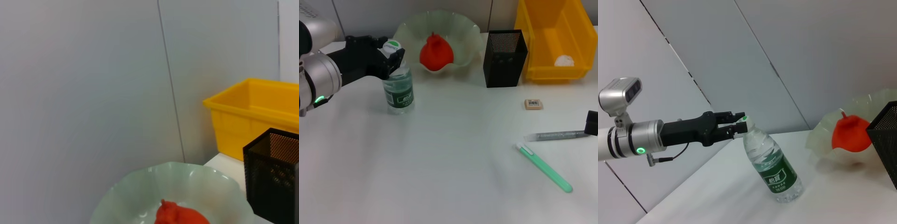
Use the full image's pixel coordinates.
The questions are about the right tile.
Give the depth of the bottle at 773,165 relative to the camera. (Unit: inches) Answer: 20 inches
In the real world, how long is the bottle at 773,165? (Unit: inches) Answer: 7 inches
Planning a pinch grasp on the bottle at 773,165: how wide is it? (Unit: inches) Answer: 2 inches
